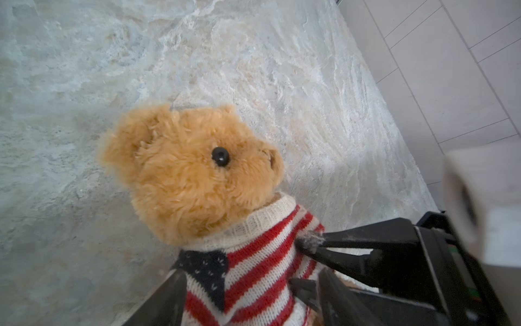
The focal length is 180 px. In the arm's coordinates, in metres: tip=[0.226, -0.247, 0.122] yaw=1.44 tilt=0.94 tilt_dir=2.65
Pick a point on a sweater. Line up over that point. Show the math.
Sweater: pixel (239, 267)
Going straight down, the gripper lands at: (229, 274)
Error right in the image ≈ 0.007 m
Error up in the image ≈ 0.003 m
Image right, in the arm's axes = (cos(yaw), sin(yaw)) = (cos(1.44), sin(1.44)) = (0.130, 0.991)
Image up, in the arm's axes = (-sin(yaw), cos(yaw)) = (-0.991, 0.130)
Move = error right · image right + error up · image up = 0.007 · (0.130, 0.991) + 0.003 · (-0.991, 0.130) = (-0.002, 0.007) m
Target = tip + move = (0.226, -0.247) + (-0.002, 0.007) = (0.224, -0.240) m
Distance to move = √((-0.002)² + 0.007²) = 0.007 m
Lined up to begin with (within 0.02 m)? 0.007 < 0.02, so yes
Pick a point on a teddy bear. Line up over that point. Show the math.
Teddy bear: pixel (201, 174)
Going straight down, the gripper lands at: (229, 274)
Error right in the image ≈ -0.027 m
Error up in the image ≈ 0.056 m
Image right, in the arm's axes = (cos(yaw), sin(yaw)) = (cos(1.44), sin(1.44)) = (0.130, 0.991)
Image up, in the arm's axes = (-sin(yaw), cos(yaw)) = (-0.991, 0.130)
Move = error right · image right + error up · image up = -0.027 · (0.130, 0.991) + 0.056 · (-0.991, 0.130) = (-0.059, -0.019) m
Target = tip + move = (0.226, -0.247) + (-0.059, -0.019) = (0.167, -0.266) m
Distance to move = √((-0.059)² + (-0.019)²) = 0.062 m
Lined up to begin with (within 0.02 m)? 0.062 ≥ 0.02, so no
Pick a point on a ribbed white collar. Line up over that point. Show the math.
Ribbed white collar: pixel (266, 216)
Going straight down, the gripper lands at: (229, 274)
Error right in the image ≈ 0.027 m
Error up in the image ≈ 0.036 m
Image right, in the arm's axes = (cos(yaw), sin(yaw)) = (cos(1.44), sin(1.44)) = (0.130, 0.991)
Image up, in the arm's axes = (-sin(yaw), cos(yaw)) = (-0.991, 0.130)
Move = error right · image right + error up · image up = 0.027 · (0.130, 0.991) + 0.036 · (-0.991, 0.130) = (-0.032, 0.031) m
Target = tip + move = (0.226, -0.247) + (-0.032, 0.031) = (0.194, -0.216) m
Distance to move = √((-0.032)² + 0.031²) = 0.045 m
Lined up to begin with (within 0.02 m)? 0.045 ≥ 0.02, so no
